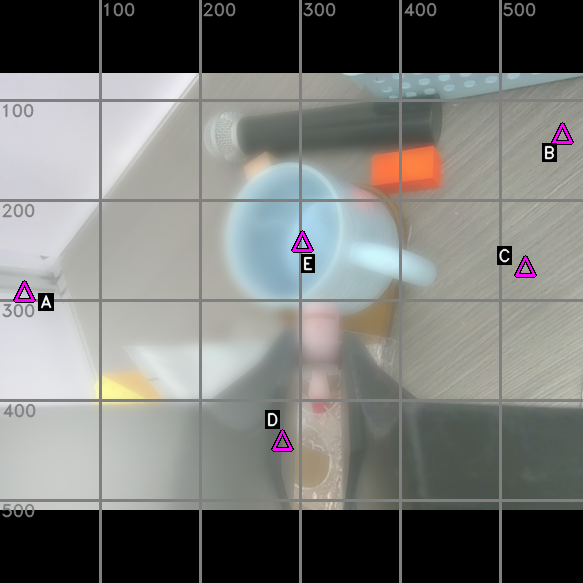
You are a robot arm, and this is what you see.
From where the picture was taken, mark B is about 26 cm away.
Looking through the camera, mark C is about 27 cm away.
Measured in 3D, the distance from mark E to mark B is 21 cm.
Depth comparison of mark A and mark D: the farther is mark A.
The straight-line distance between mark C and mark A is 69 cm.
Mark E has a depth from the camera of 33 cm.
